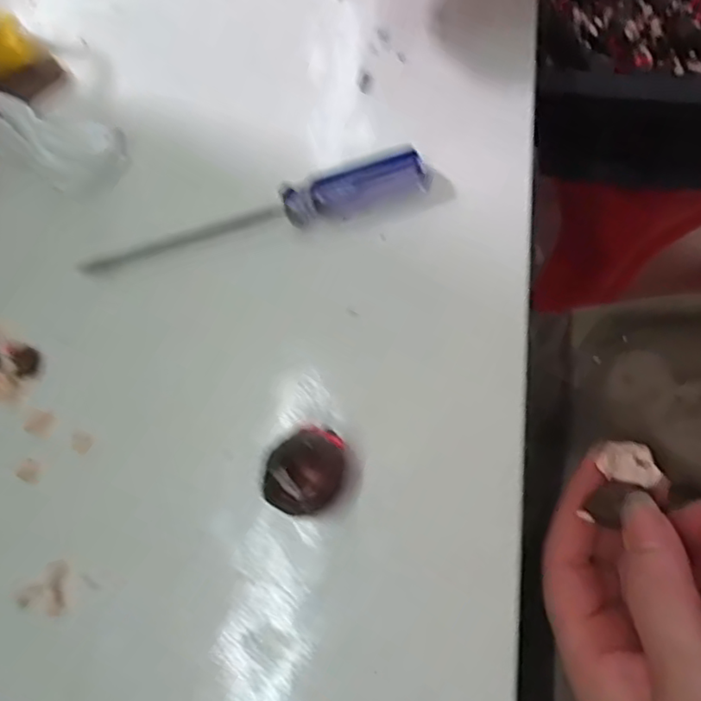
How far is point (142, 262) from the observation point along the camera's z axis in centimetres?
23.2

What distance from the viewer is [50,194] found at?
0.24 metres

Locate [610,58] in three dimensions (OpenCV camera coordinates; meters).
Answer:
(0.225, -0.253, 0.529)

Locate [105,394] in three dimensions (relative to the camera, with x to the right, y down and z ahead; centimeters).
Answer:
(-8.5, 1.5, 22.0)

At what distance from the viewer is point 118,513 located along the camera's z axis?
20.8 cm

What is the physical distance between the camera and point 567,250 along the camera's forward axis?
2.186 ft

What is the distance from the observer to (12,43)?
255mm

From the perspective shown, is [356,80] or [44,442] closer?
[44,442]

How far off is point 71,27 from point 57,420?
0.17m

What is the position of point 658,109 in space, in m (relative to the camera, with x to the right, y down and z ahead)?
(0.223, -0.175, 0.442)

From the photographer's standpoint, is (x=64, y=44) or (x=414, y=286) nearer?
(x=414, y=286)

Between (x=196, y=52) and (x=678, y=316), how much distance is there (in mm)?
284

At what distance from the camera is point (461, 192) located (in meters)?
0.23

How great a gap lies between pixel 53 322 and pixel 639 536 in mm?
217

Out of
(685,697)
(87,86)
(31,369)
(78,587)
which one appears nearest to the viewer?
(685,697)

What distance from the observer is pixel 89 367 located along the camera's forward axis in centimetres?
22.4

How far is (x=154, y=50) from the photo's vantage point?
26.2 cm

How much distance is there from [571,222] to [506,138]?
1.504 feet

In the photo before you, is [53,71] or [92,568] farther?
[53,71]

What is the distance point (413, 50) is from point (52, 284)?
0.17 metres

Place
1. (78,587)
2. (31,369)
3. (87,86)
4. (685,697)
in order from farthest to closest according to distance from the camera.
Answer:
(87,86) > (31,369) > (78,587) > (685,697)

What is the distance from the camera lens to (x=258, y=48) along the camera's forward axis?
0.26 metres

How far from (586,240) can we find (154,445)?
0.56 meters
